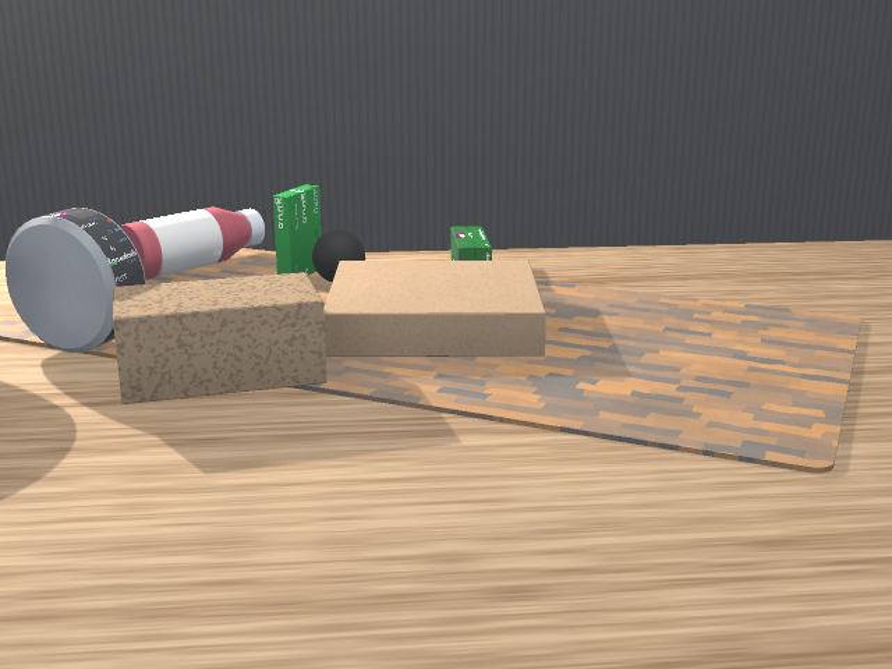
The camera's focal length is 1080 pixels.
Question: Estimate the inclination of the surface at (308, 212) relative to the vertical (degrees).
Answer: About 0 deg.

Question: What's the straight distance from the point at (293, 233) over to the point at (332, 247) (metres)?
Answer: About 0.036 m.

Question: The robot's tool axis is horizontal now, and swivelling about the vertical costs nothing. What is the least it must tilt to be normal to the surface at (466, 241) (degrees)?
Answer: About 89 deg.

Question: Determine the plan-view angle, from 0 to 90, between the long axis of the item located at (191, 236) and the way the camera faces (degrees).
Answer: About 41 deg.

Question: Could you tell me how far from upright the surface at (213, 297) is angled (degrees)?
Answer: About 90 deg.

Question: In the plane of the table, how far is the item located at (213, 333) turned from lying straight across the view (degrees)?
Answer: About 16 deg.

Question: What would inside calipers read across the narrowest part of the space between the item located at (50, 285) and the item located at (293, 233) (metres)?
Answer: About 0.156 m.

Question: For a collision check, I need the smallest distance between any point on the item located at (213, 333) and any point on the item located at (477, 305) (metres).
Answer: About 0.006 m.

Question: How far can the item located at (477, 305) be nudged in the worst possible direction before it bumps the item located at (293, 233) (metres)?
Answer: About 0.056 m.

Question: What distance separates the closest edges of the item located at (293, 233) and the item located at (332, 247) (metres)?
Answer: About 0.011 m.

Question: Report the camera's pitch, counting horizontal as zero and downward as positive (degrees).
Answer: About 19 deg.

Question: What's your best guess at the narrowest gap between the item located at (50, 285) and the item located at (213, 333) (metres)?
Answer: About 0.008 m.

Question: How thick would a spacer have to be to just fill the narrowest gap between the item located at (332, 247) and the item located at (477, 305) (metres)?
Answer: About 0.023 m.

